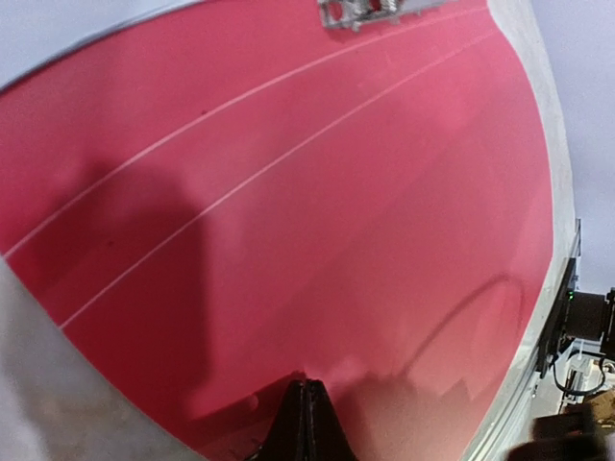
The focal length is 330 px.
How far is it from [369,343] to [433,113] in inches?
4.03

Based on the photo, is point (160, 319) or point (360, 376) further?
point (360, 376)

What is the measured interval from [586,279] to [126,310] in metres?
0.72

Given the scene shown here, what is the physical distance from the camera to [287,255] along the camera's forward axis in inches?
3.50

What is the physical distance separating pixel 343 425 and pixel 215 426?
53mm

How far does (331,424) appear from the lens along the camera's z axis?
6.8 centimetres

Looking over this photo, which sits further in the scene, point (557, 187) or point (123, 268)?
point (557, 187)

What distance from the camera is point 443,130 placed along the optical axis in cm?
14.0

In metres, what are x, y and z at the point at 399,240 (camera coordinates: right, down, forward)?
(0.035, 0.006, 0.119)

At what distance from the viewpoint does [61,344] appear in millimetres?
55

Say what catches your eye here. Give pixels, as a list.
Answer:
- metal clip (370, 11)

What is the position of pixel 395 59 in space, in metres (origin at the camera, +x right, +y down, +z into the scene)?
(0.037, -0.068, 0.119)

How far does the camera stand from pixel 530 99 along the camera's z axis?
247mm

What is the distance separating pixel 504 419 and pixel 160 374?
1.069 feet

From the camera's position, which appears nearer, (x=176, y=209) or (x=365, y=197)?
(x=176, y=209)

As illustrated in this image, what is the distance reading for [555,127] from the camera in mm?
322

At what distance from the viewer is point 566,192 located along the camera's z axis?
1.161ft

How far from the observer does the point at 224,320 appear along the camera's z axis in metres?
0.08
